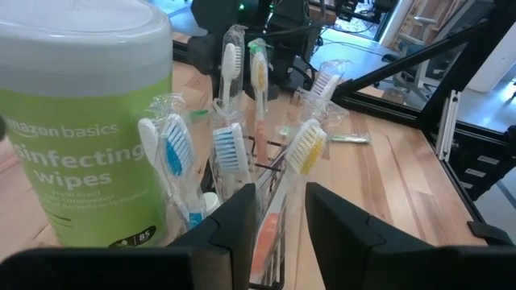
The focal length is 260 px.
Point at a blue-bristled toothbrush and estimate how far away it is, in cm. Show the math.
Position in the image: (228, 137)
Opposite edges: (219, 163), (247, 158)
Span in pixels = √((247 - 219)² + (163 - 158)²) = 28 px
Physical span ≈ 1.5 cm
Distance from the camera = focal length · physical span / span in pixels = 260 · 1.5 / 28 = 13.9 cm
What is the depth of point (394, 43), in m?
3.780
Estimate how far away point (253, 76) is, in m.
0.222
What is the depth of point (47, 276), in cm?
3.5
